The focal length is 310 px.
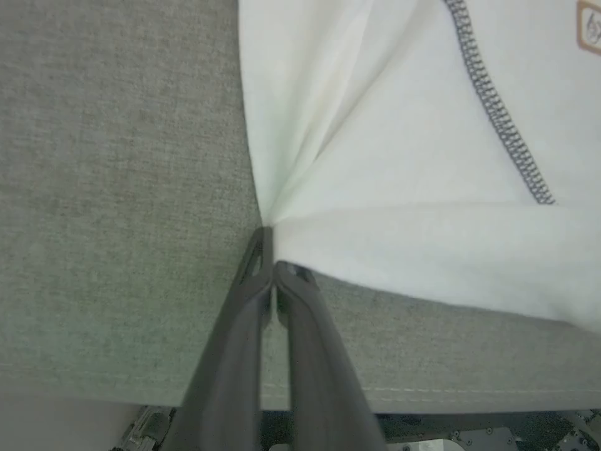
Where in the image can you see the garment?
[426, 156]

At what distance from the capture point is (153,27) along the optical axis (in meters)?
0.104

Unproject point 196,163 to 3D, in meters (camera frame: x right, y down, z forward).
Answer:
(-0.039, -0.024, 0.113)

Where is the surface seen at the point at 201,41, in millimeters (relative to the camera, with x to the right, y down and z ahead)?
(-37, -70, 110)

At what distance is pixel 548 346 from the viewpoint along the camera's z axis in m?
0.181

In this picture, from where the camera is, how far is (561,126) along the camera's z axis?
0.510 ft

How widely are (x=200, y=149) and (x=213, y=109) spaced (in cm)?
1.6

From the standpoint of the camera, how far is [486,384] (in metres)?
0.179

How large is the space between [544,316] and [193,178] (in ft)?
0.634

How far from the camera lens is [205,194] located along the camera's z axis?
0.114 metres

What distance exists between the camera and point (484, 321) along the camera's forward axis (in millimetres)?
168

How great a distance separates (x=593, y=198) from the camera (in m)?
0.168

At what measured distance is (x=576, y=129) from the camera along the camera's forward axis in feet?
0.523
